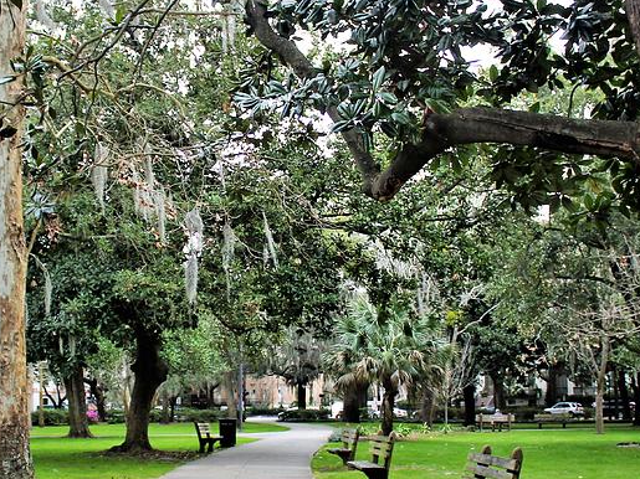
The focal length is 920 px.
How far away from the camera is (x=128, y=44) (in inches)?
369

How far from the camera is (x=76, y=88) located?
10.4m

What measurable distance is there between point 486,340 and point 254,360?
2368 centimetres

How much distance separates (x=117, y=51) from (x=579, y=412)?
2209 inches

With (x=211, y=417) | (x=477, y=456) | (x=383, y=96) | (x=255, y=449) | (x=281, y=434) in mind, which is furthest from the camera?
(x=211, y=417)

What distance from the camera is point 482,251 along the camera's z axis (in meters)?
16.6

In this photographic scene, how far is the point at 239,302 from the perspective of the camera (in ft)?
59.7

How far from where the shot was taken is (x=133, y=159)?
10.5m

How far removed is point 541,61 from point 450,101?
2328 mm

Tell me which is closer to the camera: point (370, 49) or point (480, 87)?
point (370, 49)

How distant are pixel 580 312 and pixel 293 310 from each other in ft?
33.1

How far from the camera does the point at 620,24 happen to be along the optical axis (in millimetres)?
8850

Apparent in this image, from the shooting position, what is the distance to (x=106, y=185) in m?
12.8

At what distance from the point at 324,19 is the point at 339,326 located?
85.0 ft

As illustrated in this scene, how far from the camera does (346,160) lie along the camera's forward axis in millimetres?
15865

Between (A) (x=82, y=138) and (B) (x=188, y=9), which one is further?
(B) (x=188, y=9)

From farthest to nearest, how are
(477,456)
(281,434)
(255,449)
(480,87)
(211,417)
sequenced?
(211,417) → (281,434) → (255,449) → (480,87) → (477,456)

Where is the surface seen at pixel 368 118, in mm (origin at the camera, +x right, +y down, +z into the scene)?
(366, -926, 7108)

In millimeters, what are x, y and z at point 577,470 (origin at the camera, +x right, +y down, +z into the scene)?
(5190, 4701, 19150)

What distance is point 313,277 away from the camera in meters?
18.6

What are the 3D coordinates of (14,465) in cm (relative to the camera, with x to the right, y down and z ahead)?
(-388, 289, 1142)

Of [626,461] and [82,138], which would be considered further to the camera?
[626,461]

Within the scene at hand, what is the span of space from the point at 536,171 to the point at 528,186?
0.86ft
